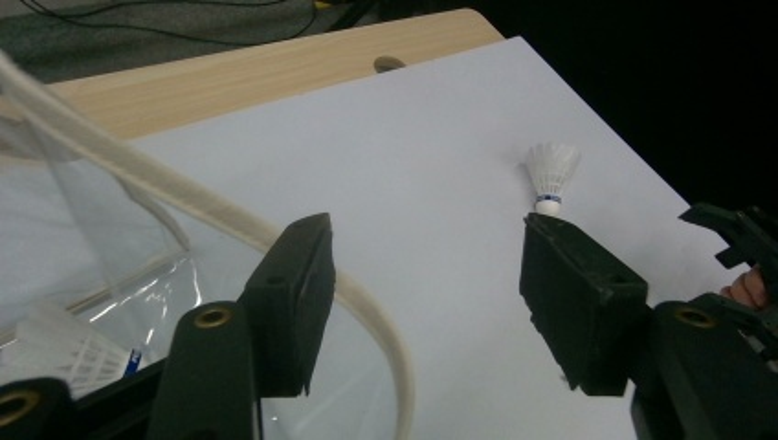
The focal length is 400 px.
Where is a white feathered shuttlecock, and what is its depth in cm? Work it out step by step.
Pixel: (553, 158)
Opposite edges: (528, 170), (567, 182)
Size in the image = √((567 − 528)² + (182 − 170)²) = 41 px
Actual size ≈ 4.3 cm
Distance from the camera = focal length × actual size ÷ size in the image = 400 × 4.3 ÷ 41 = 42.0 cm
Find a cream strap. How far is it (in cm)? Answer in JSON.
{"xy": [144, 175], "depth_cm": 12.6}
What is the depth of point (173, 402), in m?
0.052
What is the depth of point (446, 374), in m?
0.332
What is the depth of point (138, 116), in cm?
37.2
